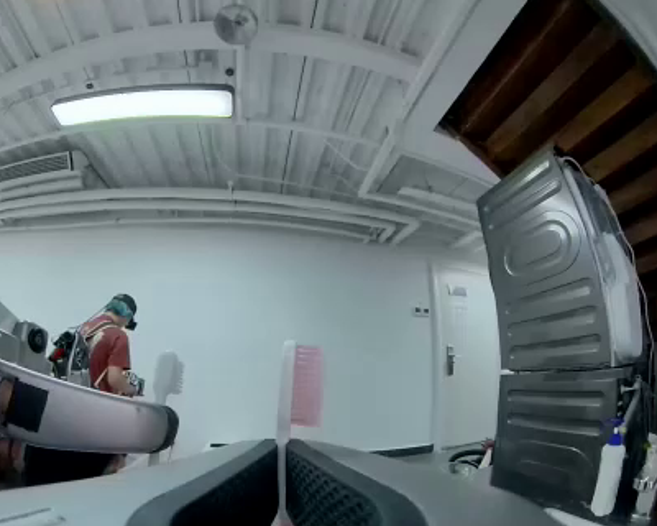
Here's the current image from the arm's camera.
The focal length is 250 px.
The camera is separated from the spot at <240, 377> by 1.9 meters.
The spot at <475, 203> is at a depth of 2.3 meters.
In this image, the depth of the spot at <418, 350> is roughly 2.4 meters.
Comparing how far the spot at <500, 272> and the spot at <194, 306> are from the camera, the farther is the spot at <194, 306>.
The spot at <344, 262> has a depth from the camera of 2.6 meters.
